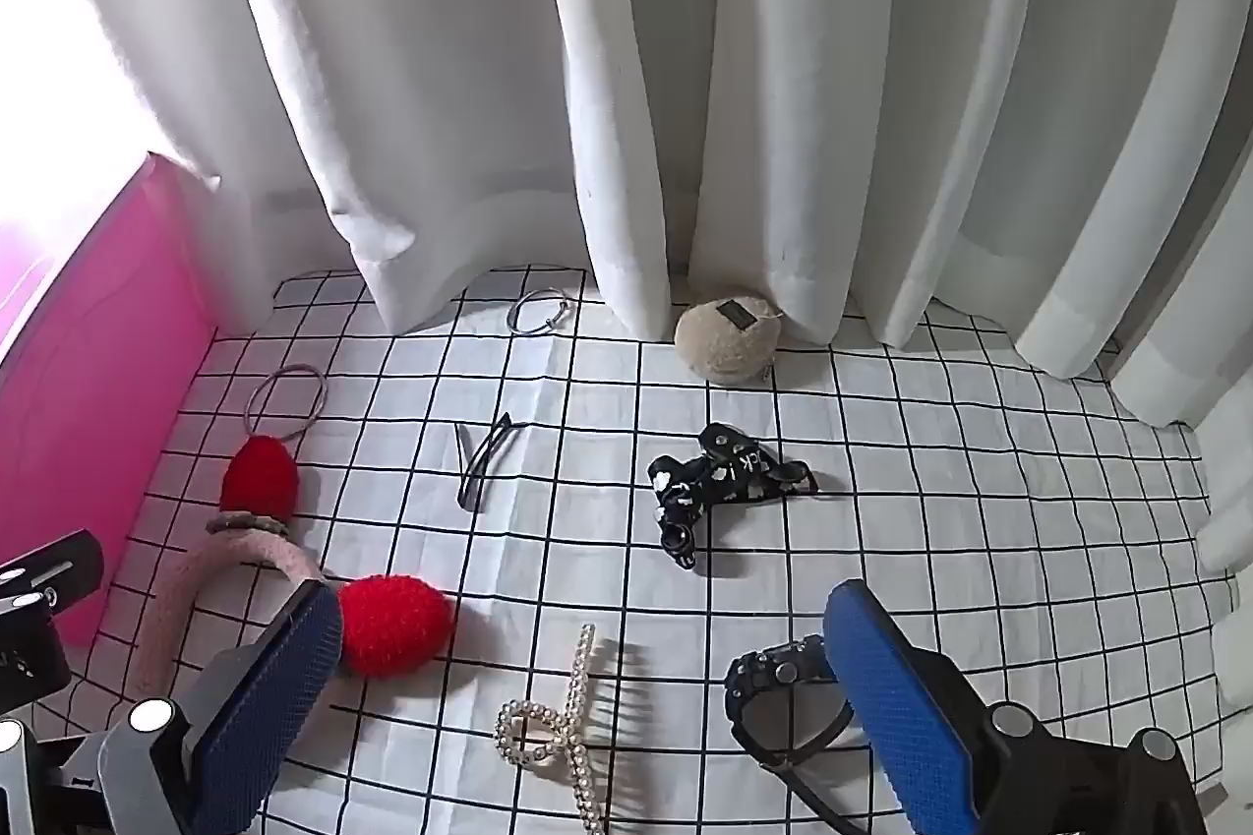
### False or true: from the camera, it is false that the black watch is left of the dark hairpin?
True.

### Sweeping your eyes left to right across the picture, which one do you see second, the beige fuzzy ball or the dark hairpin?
The beige fuzzy ball.

